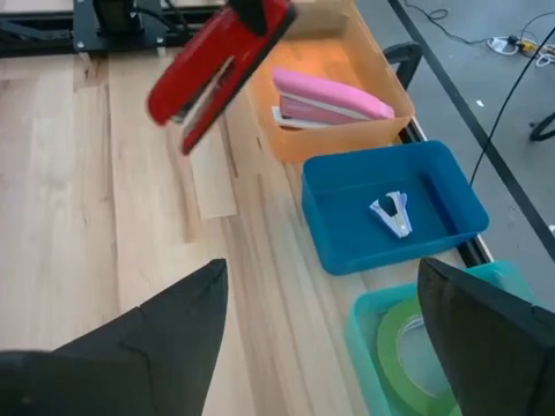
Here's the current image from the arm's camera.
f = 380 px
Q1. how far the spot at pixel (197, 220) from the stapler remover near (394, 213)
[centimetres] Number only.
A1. 23.8

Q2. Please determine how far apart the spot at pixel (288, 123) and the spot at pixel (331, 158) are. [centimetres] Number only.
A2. 8.8

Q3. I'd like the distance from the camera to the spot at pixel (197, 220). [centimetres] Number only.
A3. 43.8

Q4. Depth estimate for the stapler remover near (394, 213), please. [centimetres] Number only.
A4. 45.7

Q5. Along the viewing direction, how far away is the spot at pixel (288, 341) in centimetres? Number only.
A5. 37.8

